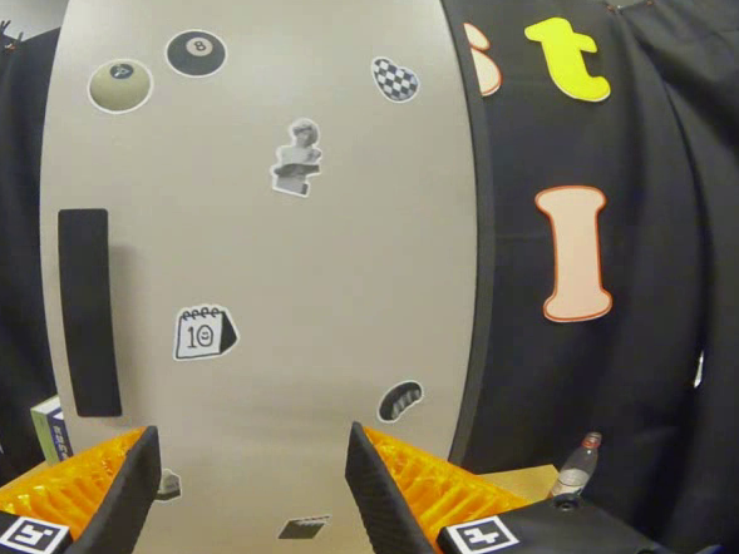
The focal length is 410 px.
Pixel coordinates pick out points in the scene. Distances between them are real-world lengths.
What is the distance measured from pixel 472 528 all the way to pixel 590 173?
0.906 meters

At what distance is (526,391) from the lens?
0.822m

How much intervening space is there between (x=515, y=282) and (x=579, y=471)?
1.452 feet

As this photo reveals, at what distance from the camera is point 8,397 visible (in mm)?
679

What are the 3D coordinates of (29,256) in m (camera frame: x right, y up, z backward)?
(-0.761, 0.054, -0.700)

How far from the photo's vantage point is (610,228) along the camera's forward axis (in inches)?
30.86

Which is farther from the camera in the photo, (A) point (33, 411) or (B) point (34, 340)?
(B) point (34, 340)

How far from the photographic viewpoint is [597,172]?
78.2 cm

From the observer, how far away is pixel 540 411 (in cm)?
82.2

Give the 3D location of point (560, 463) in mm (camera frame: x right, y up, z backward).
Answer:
(495, -497, -822)

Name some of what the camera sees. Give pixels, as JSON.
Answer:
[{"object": "shoe cabinet", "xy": [265, 243]}, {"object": "clear bottle", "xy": [575, 469]}]

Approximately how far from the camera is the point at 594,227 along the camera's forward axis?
0.788 meters

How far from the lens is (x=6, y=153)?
2.182 ft

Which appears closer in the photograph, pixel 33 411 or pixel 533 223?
pixel 33 411

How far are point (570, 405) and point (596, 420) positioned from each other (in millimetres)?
98

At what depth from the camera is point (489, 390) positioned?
828 mm

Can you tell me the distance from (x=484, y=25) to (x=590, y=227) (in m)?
0.577

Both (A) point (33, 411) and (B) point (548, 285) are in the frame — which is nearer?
(A) point (33, 411)
